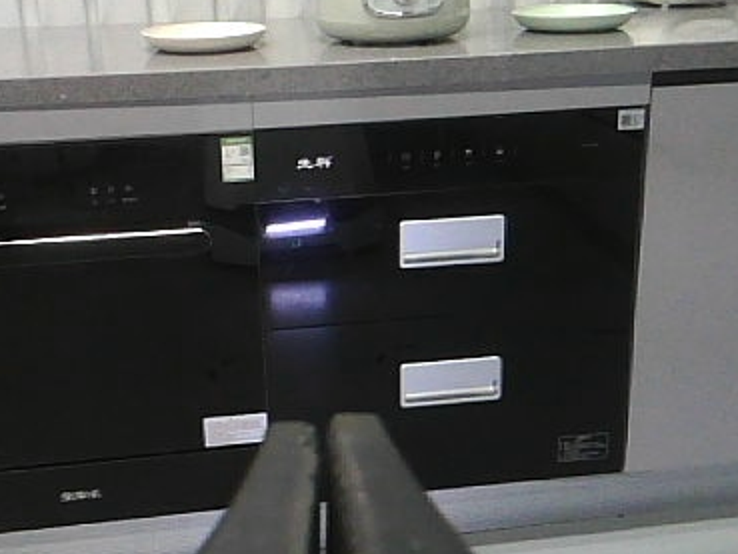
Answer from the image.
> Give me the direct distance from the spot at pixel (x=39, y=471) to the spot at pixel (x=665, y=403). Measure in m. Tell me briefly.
~1.01 meters
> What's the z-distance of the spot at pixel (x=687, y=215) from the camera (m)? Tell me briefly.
Estimated at 1.56 meters.
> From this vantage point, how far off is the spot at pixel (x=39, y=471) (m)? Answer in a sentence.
I'd estimate 1.53 meters.
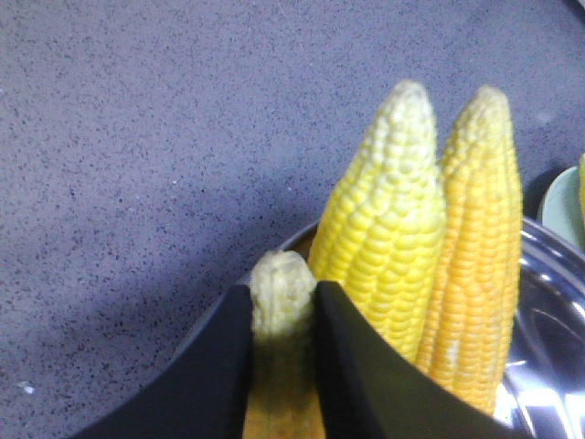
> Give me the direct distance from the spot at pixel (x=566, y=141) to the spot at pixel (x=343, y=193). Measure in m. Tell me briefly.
~0.45 meters
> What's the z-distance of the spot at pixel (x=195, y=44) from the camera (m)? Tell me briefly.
Estimated at 0.39 meters.
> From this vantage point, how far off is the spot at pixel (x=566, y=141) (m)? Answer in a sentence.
I'd estimate 0.49 meters.
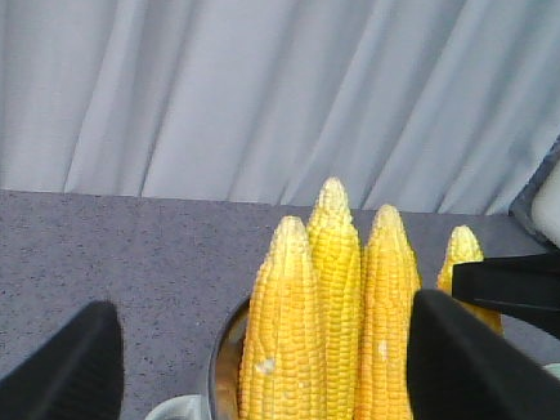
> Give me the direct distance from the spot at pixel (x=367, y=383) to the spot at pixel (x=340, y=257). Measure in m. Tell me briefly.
~0.08 meters
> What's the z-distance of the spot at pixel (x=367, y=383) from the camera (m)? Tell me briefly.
Estimated at 0.41 meters.
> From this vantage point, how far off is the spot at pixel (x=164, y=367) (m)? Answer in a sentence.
I'd estimate 0.52 meters.
